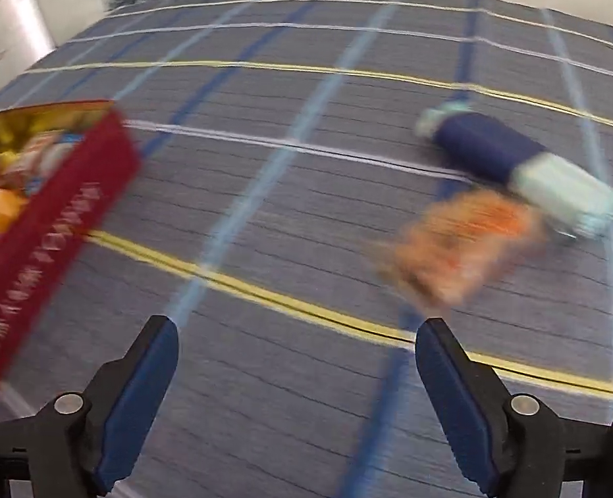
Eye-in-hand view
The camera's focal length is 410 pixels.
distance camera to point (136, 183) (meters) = 0.256
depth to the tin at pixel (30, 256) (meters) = 0.179
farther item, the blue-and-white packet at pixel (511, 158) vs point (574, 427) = blue-and-white packet at pixel (511, 158)
